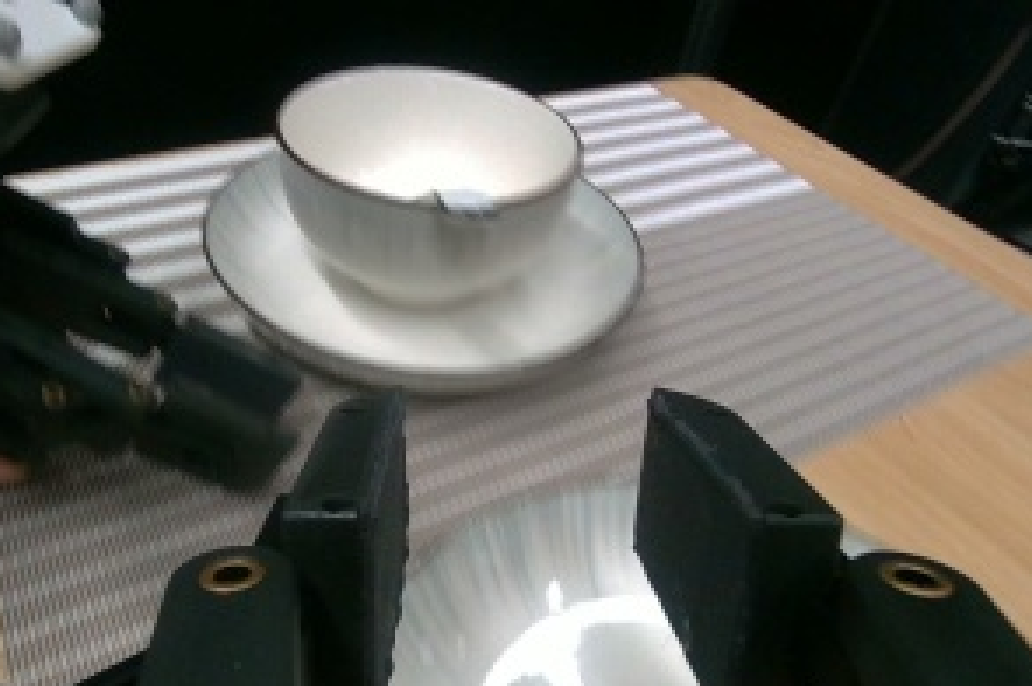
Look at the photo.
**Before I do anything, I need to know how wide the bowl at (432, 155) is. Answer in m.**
around 0.100 m

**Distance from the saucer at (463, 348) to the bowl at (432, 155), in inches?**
around 3.7 in

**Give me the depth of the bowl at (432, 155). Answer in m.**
around 0.330 m

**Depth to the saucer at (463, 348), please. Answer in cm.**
around 29.8 cm

